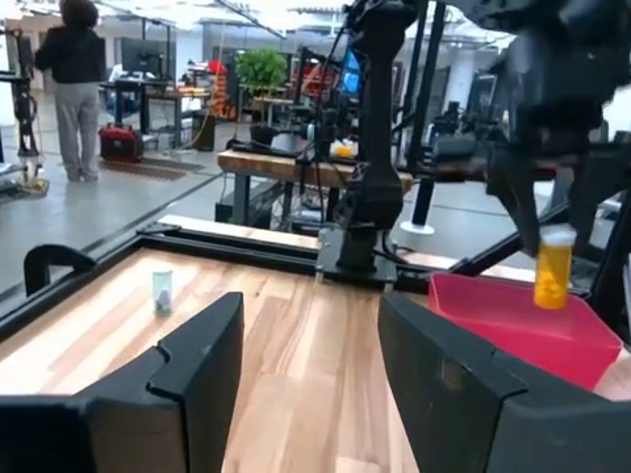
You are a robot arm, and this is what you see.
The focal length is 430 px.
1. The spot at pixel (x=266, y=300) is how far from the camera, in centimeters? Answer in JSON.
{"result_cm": 60.5}
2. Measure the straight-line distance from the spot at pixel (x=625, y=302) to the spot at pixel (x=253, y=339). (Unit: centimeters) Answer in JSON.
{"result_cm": 53.2}
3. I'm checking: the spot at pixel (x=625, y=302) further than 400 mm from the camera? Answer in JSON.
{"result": true}
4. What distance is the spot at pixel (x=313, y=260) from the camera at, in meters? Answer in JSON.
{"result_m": 0.723}
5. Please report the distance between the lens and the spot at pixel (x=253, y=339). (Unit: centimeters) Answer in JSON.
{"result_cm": 50.7}
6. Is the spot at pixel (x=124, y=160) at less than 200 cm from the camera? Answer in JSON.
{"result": false}
